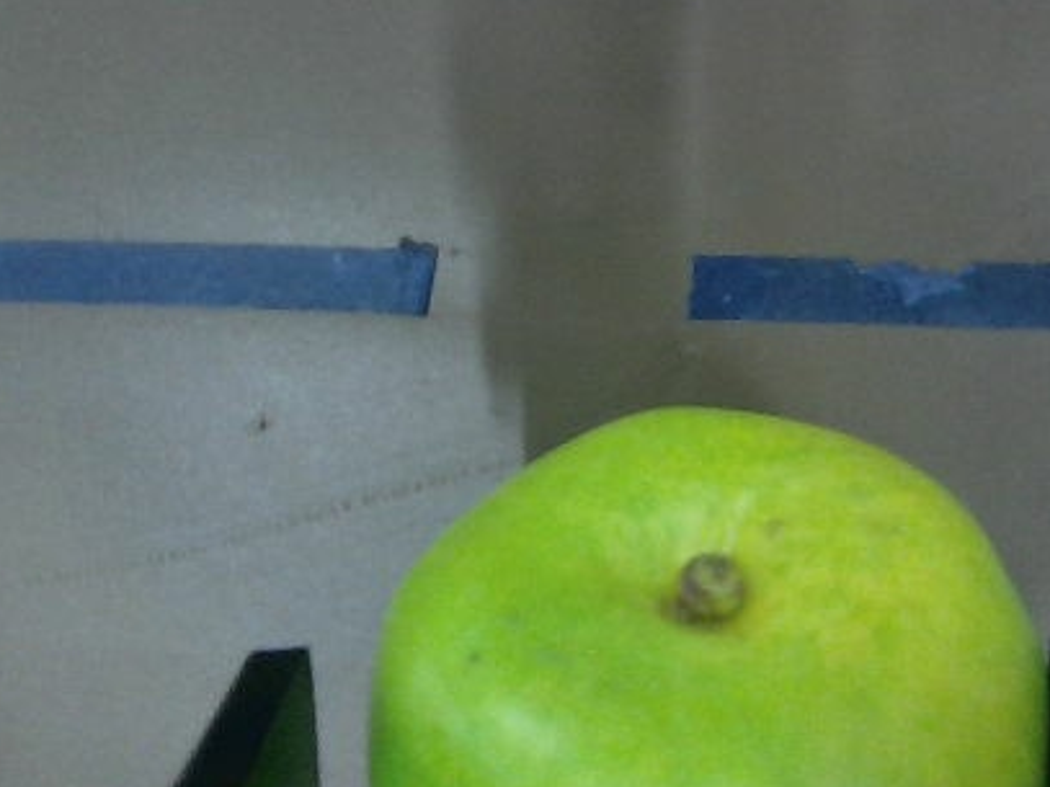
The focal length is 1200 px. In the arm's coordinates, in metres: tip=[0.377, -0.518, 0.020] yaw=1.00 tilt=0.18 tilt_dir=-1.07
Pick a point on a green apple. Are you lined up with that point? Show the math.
Green apple: at (718, 636)
Where the gripper would land: (674, 569)
Error right in the picture ≈ 0.006 m
Error up in the picture ≈ 0.023 m, ignoring height (the point only appears below the landing spot because of the viewpoint)
Picture right, in the arm's axes = (cos(yaw), sin(yaw)) = (cos(1.00), sin(1.00)) = (0.540, 0.841)
Picture up, in the arm's axes = (-sin(yaw), cos(yaw)) = (-0.841, 0.540)
Move = error right * picture right + error up * picture up = 0.006 * (0.540, 0.841) + 0.023 * (-0.841, 0.540) = (-0.016, 0.017) m
Goal = tip + move = (0.377, -0.518) + (-0.016, 0.017) = (0.361, -0.501) m
Length of the move = sqrt((-0.016)^2 + 0.017^2) = 0.023 m
Lined up (within 0.02 m)? 0.023 >= 0.02, so no
